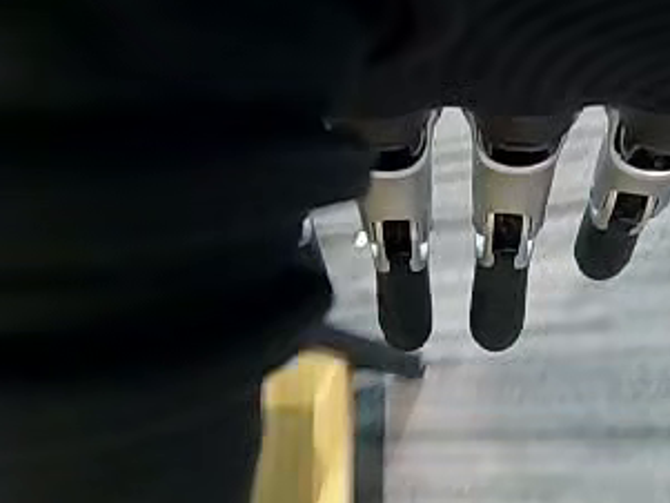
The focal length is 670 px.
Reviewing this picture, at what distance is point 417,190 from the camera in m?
0.14

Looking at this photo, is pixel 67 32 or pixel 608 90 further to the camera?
pixel 608 90

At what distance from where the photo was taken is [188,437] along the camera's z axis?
0.184 ft

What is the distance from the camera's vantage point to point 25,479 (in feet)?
0.17

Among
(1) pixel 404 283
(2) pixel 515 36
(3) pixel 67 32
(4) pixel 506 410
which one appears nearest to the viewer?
(3) pixel 67 32

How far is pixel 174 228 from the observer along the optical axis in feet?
0.17

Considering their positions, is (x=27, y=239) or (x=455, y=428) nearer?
(x=27, y=239)

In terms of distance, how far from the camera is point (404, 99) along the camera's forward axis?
0.07m

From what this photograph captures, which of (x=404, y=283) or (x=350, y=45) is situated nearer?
(x=350, y=45)

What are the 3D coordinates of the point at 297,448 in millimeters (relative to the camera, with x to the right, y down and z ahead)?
(-32, 163, 555)

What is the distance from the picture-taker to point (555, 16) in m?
0.06

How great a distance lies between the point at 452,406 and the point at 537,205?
485mm

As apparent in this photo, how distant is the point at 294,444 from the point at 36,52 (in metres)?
0.54

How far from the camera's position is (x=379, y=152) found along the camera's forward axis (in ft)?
0.37

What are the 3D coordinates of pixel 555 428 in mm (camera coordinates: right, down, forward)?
(186, 150, 542)

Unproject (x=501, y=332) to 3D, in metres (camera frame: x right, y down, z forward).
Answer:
(0.045, 0.022, 0.177)

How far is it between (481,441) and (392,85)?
55.1 centimetres

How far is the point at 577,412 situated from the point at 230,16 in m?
0.55

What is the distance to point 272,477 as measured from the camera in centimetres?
55.6

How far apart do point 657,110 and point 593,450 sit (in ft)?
1.66

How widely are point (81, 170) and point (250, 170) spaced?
0.01 meters

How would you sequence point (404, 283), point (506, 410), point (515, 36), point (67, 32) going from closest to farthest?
point (67, 32)
point (515, 36)
point (404, 283)
point (506, 410)

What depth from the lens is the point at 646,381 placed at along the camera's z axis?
1.676 ft
